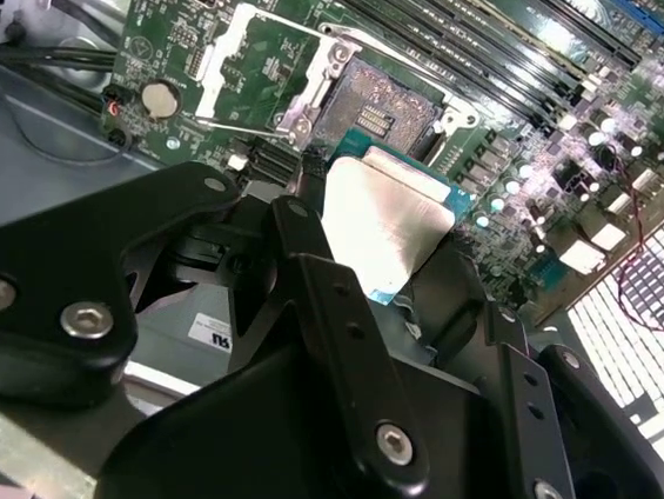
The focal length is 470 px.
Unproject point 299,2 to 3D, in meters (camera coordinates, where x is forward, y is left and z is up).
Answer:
(0.238, 0.017, 0.126)

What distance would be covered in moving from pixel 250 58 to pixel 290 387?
22.6cm

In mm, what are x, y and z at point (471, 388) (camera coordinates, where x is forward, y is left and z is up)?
(92, -28, -28)

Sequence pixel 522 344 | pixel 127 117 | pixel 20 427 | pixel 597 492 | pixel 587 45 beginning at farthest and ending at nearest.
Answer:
pixel 127 117, pixel 587 45, pixel 522 344, pixel 597 492, pixel 20 427

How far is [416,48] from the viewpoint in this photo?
0.242 m

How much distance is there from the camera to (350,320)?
7.9 centimetres

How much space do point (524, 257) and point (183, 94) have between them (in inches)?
9.48

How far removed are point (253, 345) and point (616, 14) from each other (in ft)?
0.806

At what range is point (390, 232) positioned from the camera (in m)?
0.149

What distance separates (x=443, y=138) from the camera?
268mm

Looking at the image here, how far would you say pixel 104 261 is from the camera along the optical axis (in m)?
0.071

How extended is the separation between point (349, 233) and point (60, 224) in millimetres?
90

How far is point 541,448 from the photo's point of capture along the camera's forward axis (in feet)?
0.243

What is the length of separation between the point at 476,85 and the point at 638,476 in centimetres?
21.3

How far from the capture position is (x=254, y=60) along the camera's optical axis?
0.256 meters

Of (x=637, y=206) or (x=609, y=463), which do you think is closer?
(x=609, y=463)

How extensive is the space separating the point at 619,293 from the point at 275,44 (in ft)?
0.777

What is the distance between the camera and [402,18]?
0.236 m

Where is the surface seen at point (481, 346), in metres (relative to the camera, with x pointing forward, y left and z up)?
(0.107, -0.035, -0.022)

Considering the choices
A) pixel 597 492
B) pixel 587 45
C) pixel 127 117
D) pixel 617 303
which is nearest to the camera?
pixel 597 492

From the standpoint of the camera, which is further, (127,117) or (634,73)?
(127,117)

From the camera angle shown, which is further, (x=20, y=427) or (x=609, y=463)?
(x=609, y=463)

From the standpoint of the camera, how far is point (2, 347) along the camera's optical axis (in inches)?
2.15
